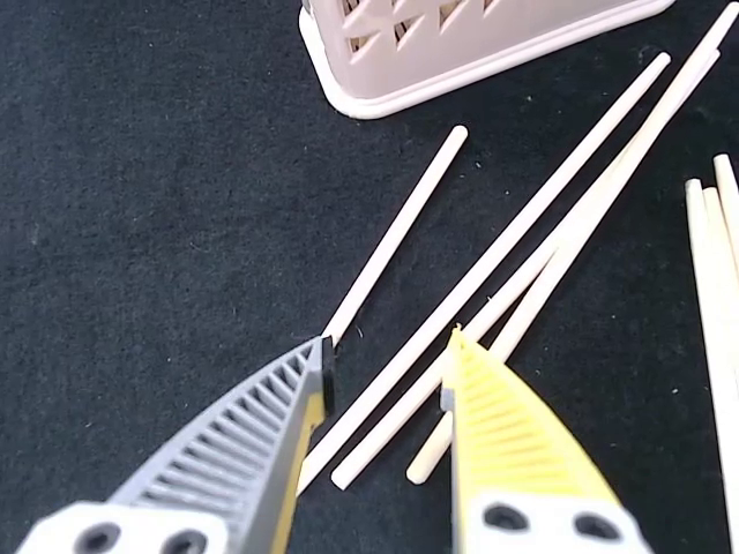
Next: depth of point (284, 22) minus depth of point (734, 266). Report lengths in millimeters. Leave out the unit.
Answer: 67
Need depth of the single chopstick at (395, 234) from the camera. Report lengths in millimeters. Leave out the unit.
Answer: 177
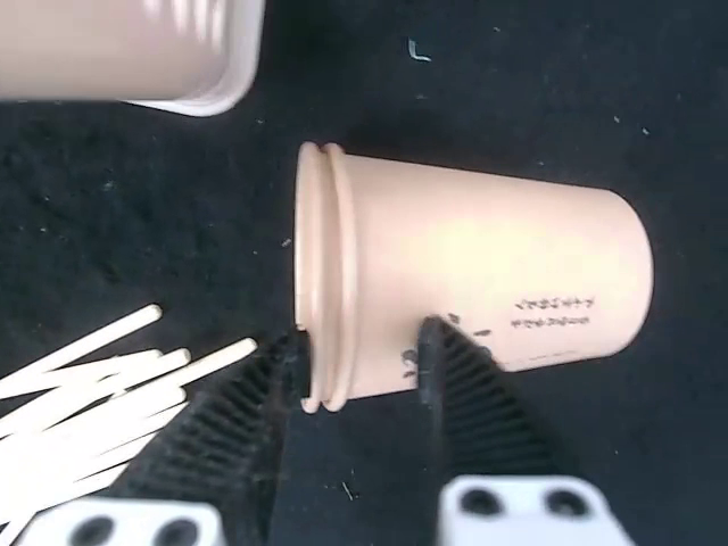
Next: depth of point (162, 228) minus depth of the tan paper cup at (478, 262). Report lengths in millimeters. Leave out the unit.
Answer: 35
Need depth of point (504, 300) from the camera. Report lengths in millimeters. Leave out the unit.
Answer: 142
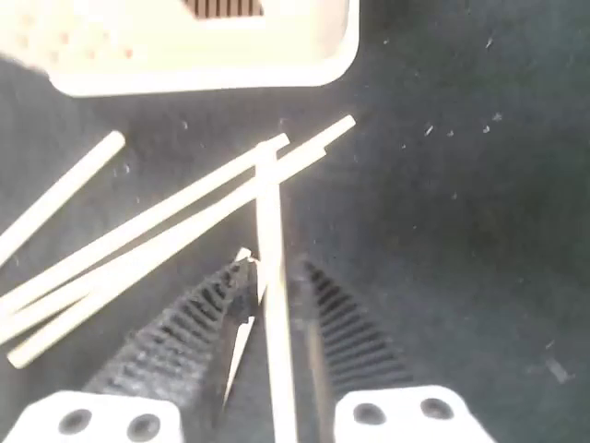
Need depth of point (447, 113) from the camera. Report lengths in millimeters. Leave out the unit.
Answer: 167
